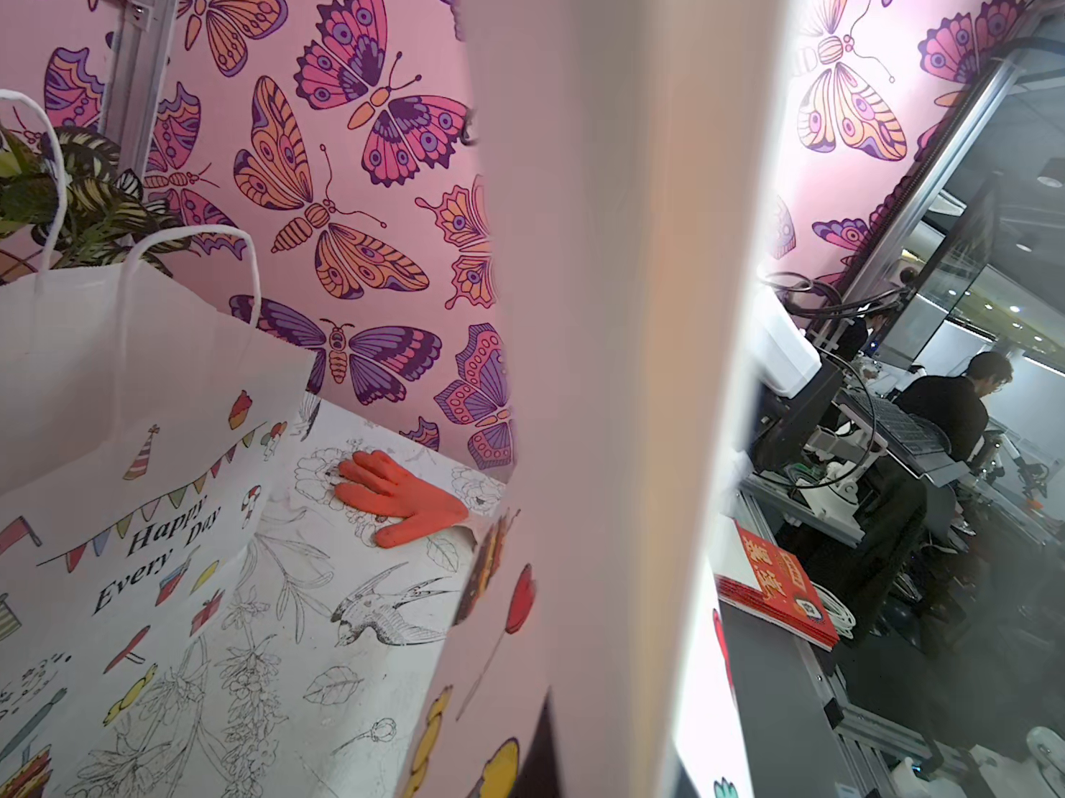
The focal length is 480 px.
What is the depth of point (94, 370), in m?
0.34
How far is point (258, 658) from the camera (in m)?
0.43
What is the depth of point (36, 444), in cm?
32.9
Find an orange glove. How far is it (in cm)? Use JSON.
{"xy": [402, 495], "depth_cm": 64.3}
